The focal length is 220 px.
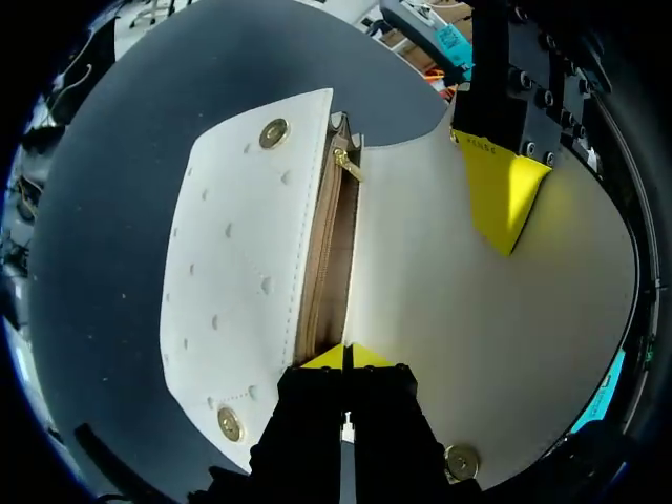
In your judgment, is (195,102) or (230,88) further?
(230,88)

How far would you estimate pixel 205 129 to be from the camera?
0.156 meters

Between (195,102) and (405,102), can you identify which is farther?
(405,102)

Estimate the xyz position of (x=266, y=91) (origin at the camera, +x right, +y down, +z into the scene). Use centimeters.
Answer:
(-9.6, -19.8, 19.2)

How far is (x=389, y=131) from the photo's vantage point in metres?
0.305

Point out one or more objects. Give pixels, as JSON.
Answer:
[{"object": "zipper", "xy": [327, 285]}]

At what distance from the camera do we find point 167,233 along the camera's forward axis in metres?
0.139

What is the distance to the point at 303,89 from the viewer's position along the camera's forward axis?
221mm

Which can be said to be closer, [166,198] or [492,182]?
[492,182]

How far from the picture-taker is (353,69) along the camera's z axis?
0.905 feet

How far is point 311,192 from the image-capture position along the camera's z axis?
0.296 feet

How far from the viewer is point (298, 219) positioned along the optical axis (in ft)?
0.295

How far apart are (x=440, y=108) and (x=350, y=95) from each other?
1.112 ft

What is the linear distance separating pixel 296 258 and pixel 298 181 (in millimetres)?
35

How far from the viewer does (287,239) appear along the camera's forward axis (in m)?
0.090

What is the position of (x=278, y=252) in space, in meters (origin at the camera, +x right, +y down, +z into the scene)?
(-0.029, -0.003, 0.091)

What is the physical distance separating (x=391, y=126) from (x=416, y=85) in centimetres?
23.8

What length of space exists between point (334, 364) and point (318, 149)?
9.3 centimetres
